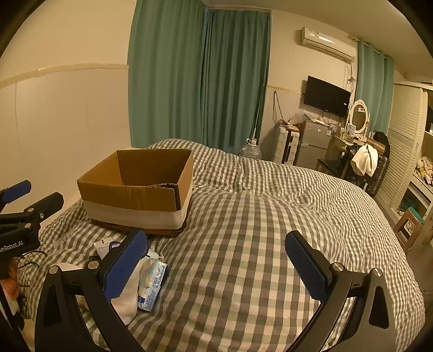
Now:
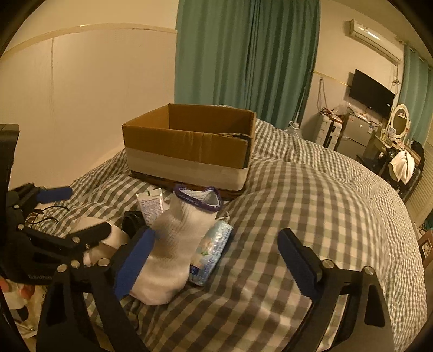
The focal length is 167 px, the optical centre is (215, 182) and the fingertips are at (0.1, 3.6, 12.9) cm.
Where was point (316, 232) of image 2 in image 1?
[249, 267]
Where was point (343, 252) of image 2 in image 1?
[278, 281]
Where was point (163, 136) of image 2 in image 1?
[108, 190]
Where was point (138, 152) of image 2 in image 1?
[92, 204]
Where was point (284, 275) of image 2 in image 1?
[202, 302]
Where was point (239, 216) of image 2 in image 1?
[175, 254]
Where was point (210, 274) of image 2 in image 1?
[155, 302]
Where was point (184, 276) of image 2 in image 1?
[133, 304]
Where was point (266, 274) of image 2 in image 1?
[190, 301]
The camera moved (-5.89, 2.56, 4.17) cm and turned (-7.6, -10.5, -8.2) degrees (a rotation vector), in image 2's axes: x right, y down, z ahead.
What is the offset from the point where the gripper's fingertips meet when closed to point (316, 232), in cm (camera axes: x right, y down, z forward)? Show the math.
Same point in image 1: (249, 267)
Lens distortion: too large to triangulate
Depth ~ 13.6 cm
Right of the camera ~ 9.8 cm
Down from the camera ~ 4.9 cm
Offset = (right, down, depth) - fingertips = (9.8, 4.9, 13.6) - (0.1, 3.6, 12.9) = (9.7, 1.3, 0.7) cm
Is that point where the fingertips would close? no
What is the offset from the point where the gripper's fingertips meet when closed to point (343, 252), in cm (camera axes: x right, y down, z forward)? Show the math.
Same point in image 1: (278, 281)
Lens distortion: too large to triangulate
Depth ~ 11.5 cm
Right of the camera ~ 12.3 cm
Down from the camera ~ 6.7 cm
Offset = (right, down, depth) - fingertips = (12.3, 6.7, 11.5) - (0.1, 3.6, 12.9) = (12.2, 3.1, -1.4) cm
Is that point where the fingertips would close? no
